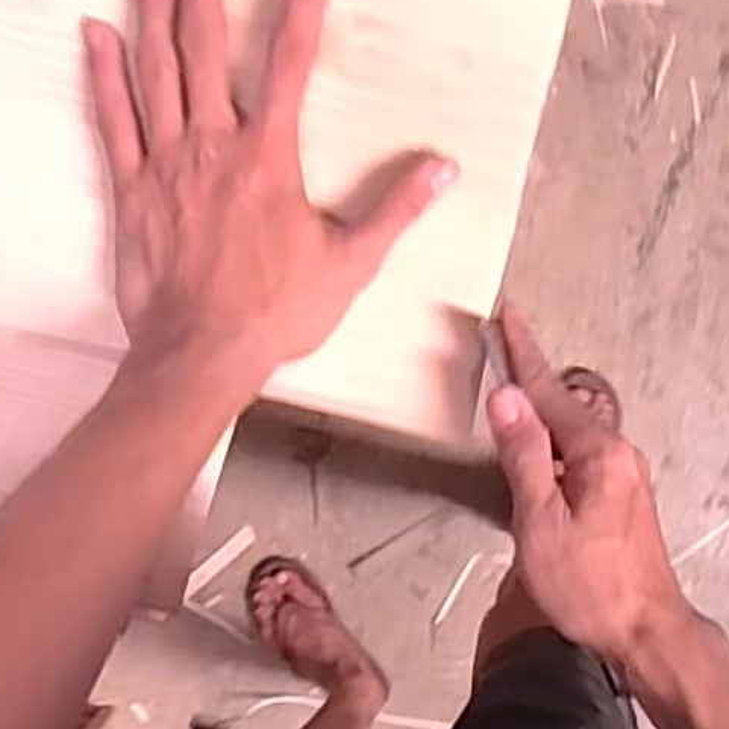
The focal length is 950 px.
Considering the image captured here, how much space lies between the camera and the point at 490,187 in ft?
1.369

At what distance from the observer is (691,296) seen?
4.119ft

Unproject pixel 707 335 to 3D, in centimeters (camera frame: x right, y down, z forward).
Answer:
(46.7, -4.0, 125.7)

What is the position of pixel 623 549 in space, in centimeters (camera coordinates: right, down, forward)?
(10.4, 7.4, 36.8)

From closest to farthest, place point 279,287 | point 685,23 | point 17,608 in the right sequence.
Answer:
1. point 17,608
2. point 279,287
3. point 685,23

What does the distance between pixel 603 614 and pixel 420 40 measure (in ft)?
0.825

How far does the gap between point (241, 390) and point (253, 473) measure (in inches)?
37.34

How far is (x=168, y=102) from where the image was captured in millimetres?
396

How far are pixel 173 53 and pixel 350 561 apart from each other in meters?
0.967

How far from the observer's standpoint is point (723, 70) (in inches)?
48.47

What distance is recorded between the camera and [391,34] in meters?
0.417

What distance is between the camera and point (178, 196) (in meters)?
0.392

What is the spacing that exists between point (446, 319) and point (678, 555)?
3.226ft

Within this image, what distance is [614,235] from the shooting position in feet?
4.115

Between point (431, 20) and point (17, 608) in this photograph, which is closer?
point (17, 608)

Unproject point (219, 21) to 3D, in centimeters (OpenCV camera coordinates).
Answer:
(-5.4, -13.1, 39.4)

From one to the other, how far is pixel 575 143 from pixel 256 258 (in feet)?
3.114

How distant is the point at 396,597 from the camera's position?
128.5cm

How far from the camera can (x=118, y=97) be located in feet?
1.335

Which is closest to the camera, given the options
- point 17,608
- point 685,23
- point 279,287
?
point 17,608

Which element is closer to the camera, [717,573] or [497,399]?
[497,399]

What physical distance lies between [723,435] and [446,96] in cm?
98.1

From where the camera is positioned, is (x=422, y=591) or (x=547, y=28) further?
(x=422, y=591)
